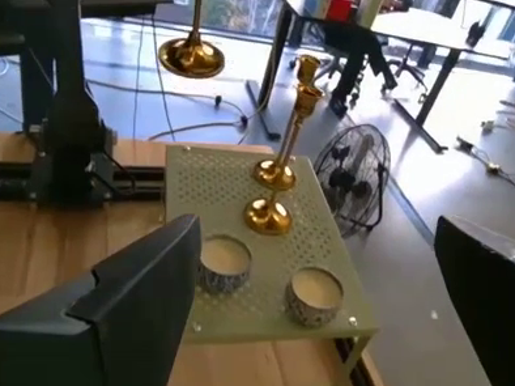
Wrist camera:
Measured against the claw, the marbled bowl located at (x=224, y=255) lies left.
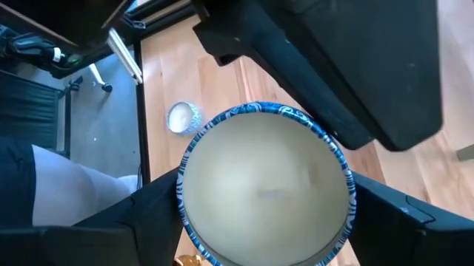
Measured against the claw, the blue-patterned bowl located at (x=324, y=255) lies right.
